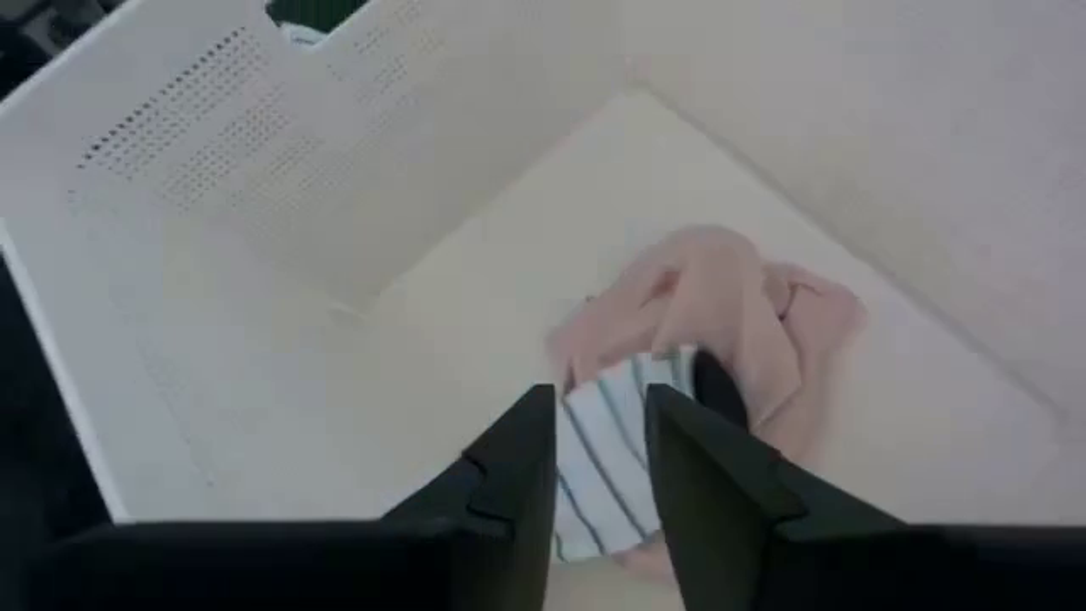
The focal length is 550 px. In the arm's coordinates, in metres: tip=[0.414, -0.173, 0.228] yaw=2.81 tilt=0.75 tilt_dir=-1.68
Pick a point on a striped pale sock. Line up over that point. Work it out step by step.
Striped pale sock: at (603, 448)
Where the gripper would land: (646, 477)
Offset right in the image ≈ -0.019 m
Offset up in the image ≈ 0.012 m
Image right, in the arm's axes = (cos(yaw), sin(yaw)) = (cos(2.81), sin(2.81)) = (-0.946, 0.326)
Image up, in the arm's axes = (-sin(yaw), cos(yaw)) = (-0.326, -0.946)
Move = offset right × image right + offset up × image up = -0.019 × (-0.946, 0.326) + 0.012 × (-0.326, -0.946) = (0.014, -0.018) m
New position = tip + move = (0.414, -0.173) + (0.014, -0.018) = (0.428, -0.191) m
Distance to move = √(0.014² + (-0.018)²) = 0.023 m
Already lined up (within 0.02 m)? 0.023 ≥ 0.02, so no
